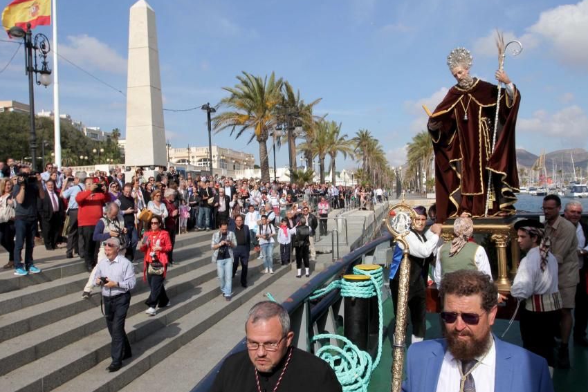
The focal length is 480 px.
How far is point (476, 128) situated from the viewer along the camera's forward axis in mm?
5718

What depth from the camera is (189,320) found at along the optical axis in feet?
30.9

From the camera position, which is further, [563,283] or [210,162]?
[210,162]

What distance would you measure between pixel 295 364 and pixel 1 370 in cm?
559

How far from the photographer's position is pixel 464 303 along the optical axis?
6.38 ft

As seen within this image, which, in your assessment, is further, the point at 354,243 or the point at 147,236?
the point at 354,243

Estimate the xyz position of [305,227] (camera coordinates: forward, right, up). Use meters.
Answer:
(14.88, 0.36, -0.97)

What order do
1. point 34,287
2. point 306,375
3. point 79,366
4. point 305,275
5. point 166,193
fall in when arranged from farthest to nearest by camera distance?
point 305,275, point 166,193, point 34,287, point 79,366, point 306,375

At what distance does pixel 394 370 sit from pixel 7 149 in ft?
203

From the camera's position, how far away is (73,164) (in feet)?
199

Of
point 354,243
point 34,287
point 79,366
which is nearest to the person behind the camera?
point 79,366

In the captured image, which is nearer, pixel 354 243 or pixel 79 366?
pixel 79 366

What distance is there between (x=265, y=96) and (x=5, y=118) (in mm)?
41608

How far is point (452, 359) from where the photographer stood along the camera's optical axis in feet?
6.47

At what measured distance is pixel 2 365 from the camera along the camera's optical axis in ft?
20.3

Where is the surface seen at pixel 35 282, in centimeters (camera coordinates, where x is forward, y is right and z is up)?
(859, -460, -154)

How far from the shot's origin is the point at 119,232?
8.87 meters

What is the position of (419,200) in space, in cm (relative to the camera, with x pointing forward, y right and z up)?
(4053, 1072, -41)

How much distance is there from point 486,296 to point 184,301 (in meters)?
8.90

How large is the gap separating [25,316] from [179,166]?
1578 inches

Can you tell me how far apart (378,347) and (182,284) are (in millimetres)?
6799

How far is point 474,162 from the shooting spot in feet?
18.6

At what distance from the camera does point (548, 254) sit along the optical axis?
4.00 m
